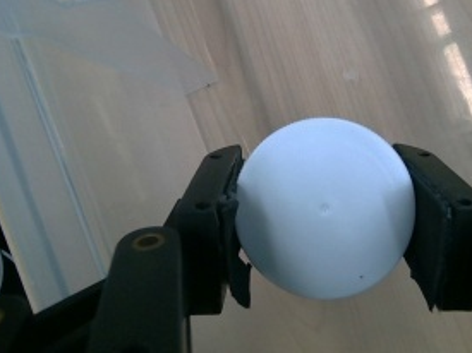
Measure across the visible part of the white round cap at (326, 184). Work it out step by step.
Real span ≈ 4.1 cm
Opposite edges: (326, 119), (326, 299)
Span in the image = 299 − 119 = 180 px
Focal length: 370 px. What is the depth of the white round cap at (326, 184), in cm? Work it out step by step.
Distance from the camera = focal length × real span ÷ span in the image = 370 × 4.1 ÷ 180 = 8.4 cm
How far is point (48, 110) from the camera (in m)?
0.164
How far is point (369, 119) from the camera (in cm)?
15.5
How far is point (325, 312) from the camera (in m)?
0.158
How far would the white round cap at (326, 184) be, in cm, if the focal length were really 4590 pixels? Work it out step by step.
Distance from the camera = focal length × real span ÷ span in the image = 4590 × 4.1 ÷ 180 = 104.5 cm
